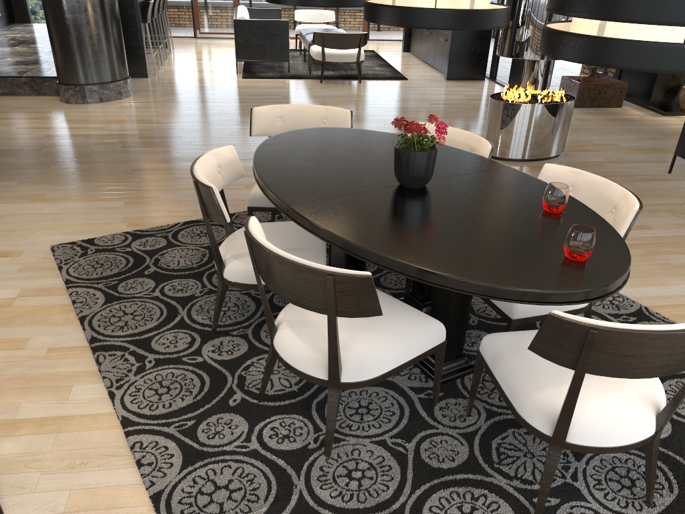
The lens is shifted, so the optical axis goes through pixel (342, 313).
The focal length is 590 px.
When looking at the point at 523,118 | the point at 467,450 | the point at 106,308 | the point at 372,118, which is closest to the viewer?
the point at 467,450

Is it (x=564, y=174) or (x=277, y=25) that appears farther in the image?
(x=277, y=25)

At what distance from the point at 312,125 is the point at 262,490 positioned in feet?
8.08

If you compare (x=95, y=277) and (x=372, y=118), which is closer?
(x=95, y=277)

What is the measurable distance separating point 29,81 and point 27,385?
6170 millimetres

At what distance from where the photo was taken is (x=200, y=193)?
251 cm

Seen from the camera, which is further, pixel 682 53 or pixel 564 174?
pixel 564 174

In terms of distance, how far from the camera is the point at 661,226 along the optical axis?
14.1ft

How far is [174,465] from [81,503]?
325 millimetres

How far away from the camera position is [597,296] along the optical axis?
6.08ft

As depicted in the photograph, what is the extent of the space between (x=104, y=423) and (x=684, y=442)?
231cm

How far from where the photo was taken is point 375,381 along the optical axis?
7.03 ft

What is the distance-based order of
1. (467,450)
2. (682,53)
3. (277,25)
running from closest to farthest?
1. (682,53)
2. (467,450)
3. (277,25)

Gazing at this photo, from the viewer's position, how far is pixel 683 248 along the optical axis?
3.98m

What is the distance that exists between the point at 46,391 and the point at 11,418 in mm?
185

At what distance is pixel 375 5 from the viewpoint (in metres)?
2.08

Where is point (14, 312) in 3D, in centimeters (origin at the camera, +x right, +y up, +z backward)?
(-169, 1, -304)

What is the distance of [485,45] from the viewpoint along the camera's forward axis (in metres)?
8.89

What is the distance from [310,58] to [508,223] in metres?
7.62

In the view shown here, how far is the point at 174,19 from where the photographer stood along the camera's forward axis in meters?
12.2

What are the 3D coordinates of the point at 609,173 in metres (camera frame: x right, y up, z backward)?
(2.42, 1.27, -5.35)

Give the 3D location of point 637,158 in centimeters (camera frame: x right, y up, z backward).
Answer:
(288, 152, -578)

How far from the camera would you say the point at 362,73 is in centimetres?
923
